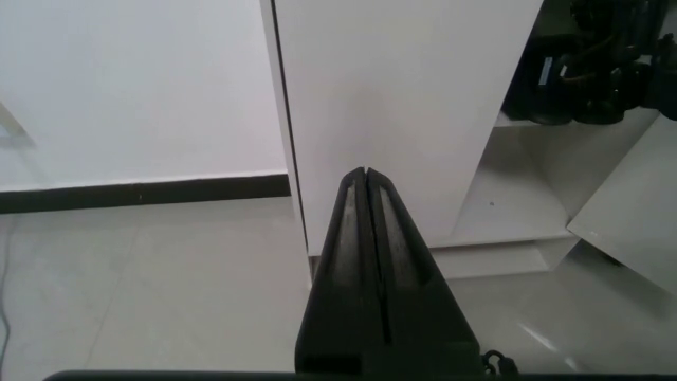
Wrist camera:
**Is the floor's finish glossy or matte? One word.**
Glossy

**Find the depth of pixel (416, 207). Round it.**
45 cm or so.

**Tell me the distance from the viewpoint to pixel (315, 173). Round it.**
Roughly 38 cm from the viewpoint.

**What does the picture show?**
A black gripper points toward a white cabinet that stands on a pale, shiny floor, with dark objects on a shelf at the right.

**Is pixel (598, 83) nearer to the point the photo was taken from than pixel (648, 146)?**
Yep.

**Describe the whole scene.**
A black gripper reaches up from the bottom of the view, in front of a white cabinet on a light, reflective floor. To the left is a white wall with a black baseboard, and a thin cable lies at the left edge of the floor. On the right the cabinet is open, with several black objects on its upper shelf and an empty space below.

**I want the depth gap: how far behind pixel (163, 64) is the floor at (159, 286)? Round it.**
The floor at (159, 286) is 10 cm farther back.

